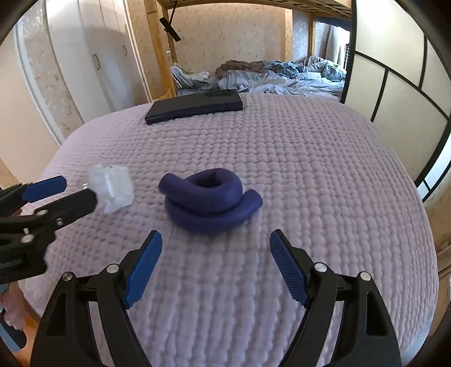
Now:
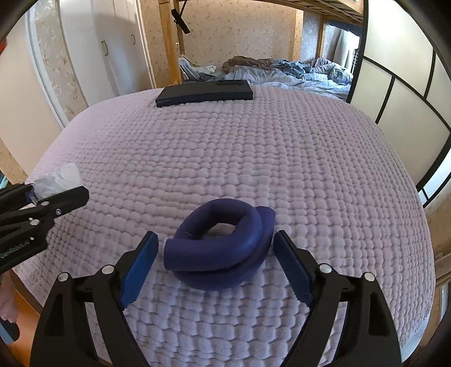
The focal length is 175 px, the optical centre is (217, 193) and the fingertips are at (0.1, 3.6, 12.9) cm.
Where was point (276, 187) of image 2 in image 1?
[269, 201]
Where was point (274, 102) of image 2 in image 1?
[265, 111]
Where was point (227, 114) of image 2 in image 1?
[216, 129]
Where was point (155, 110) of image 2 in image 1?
[145, 128]
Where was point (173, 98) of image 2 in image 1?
[162, 114]
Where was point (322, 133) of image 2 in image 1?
[317, 141]
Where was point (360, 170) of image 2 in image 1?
[357, 179]
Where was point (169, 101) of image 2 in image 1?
[159, 117]
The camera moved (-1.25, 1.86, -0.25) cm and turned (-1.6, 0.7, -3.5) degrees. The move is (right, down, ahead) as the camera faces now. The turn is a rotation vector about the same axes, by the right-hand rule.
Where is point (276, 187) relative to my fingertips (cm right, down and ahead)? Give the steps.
Match in image 1: (269, 201)
Lens distortion: too large to triangulate
Estimated depth ≈ 16.7 cm
Right of the camera ≈ 5.9 cm
Down from the camera ≈ -0.6 cm
From the fingertips = (right, down, depth) - fingertips = (5.9, -0.6, 16.7) - (0.1, 3.6, 12.9) = (5.8, -4.2, 3.8) cm
Between the fingers? no
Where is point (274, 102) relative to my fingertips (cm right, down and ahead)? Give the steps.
Match in image 1: (265, 111)
Lens distortion: too large to triangulate
Estimated depth ≈ 26.8 cm
Right of the camera ≈ 10.1 cm
Down from the camera ≈ -16.1 cm
From the fingertips = (right, down, depth) - fingertips = (10.1, -16.1, 26.8) - (0.1, 3.6, 12.9) = (10.0, -19.7, 13.9) cm
Between the fingers? no
